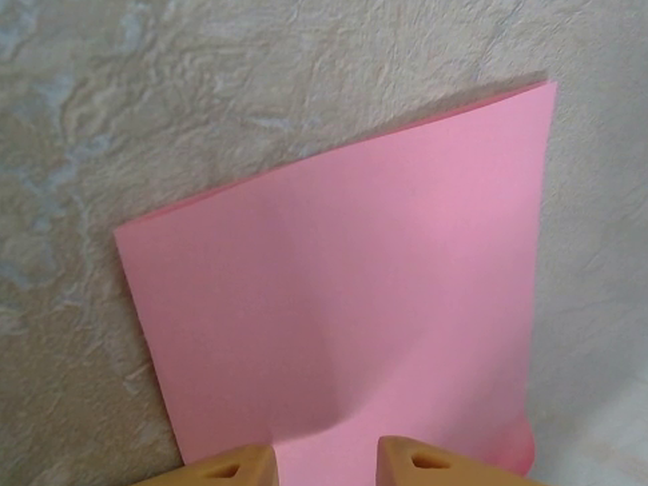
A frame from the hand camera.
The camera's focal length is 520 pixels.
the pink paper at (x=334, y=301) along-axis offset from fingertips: 11 mm
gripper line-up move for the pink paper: right 3 mm and up 27 mm
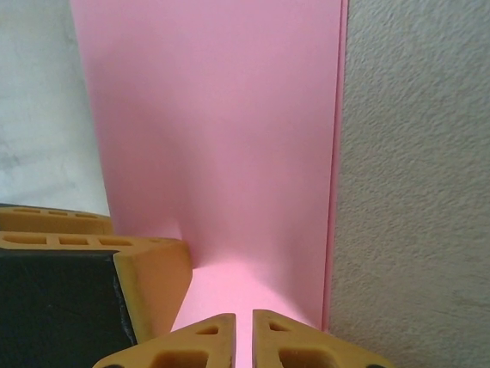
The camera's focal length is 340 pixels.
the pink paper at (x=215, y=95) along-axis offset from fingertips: 29 mm
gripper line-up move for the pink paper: left 9 mm and up 57 mm
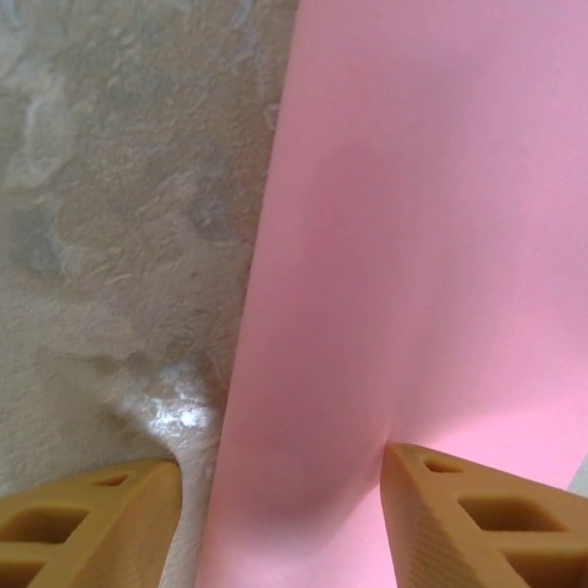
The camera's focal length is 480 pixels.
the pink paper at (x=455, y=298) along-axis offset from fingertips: 5 mm
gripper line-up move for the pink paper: right 32 mm and up 34 mm
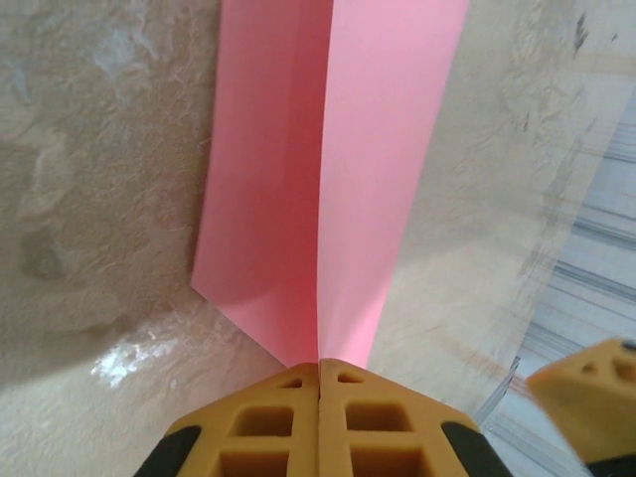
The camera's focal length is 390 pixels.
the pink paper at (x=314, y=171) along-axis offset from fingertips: 39 mm
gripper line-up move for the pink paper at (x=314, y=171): left 1 mm and up 40 mm
